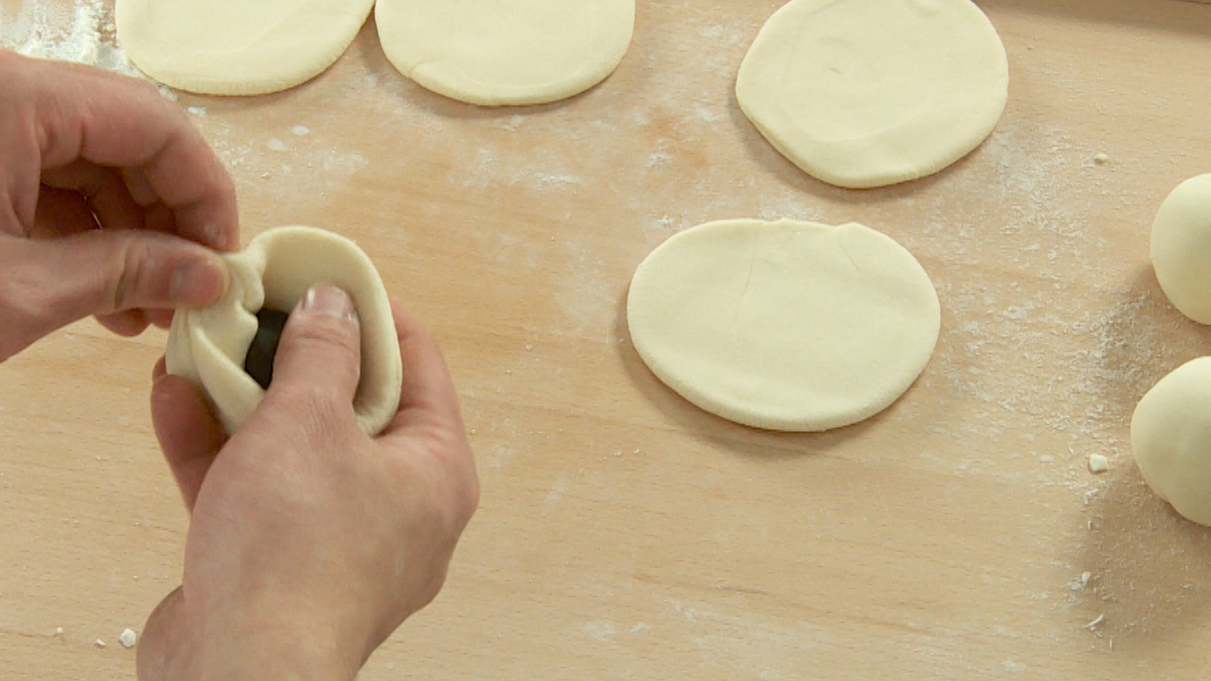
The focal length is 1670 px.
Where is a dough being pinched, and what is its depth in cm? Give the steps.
Location: (281, 290)
Endpoints: (172, 334), (389, 310)
Apparent size = sqrt((389 - 172)^2 + (334 - 310)^2) = 218 px
Physical size ≈ 7.0 cm
Distance from the camera = focal length * physical size / apparent size = 1670 * 7.0 / 218 = 53.6 cm
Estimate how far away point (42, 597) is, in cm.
58.7
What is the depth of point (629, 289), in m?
0.66
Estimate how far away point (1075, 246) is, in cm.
66.7
